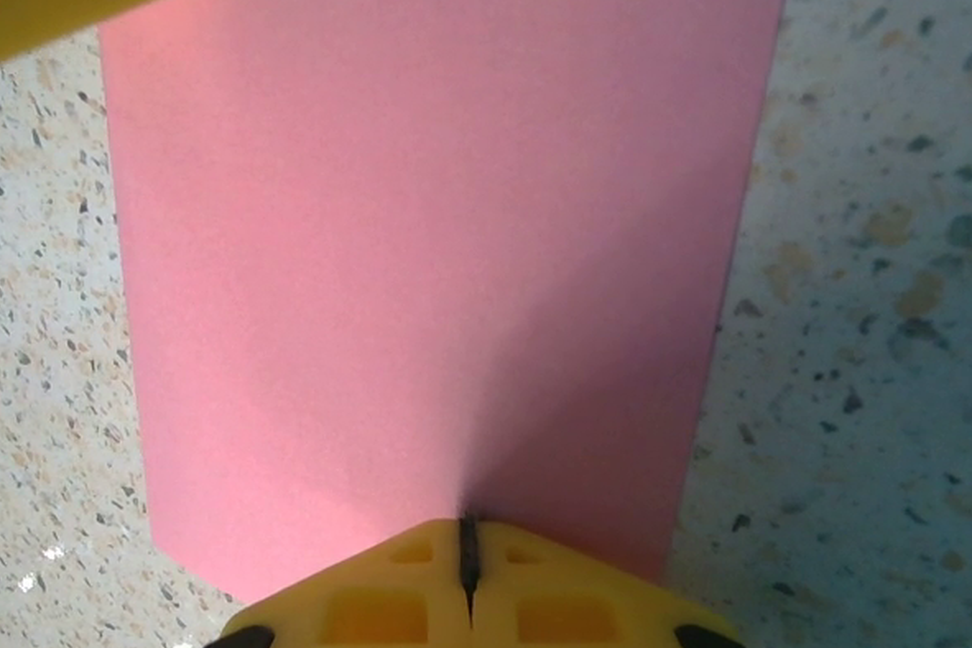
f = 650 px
need the TCP aimed at the paper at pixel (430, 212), camera frame up or down?
up
How deep is the paper relative to the fingertips, in the gripper's pointing direction (centimetres)? A rough figure will do.
1 cm
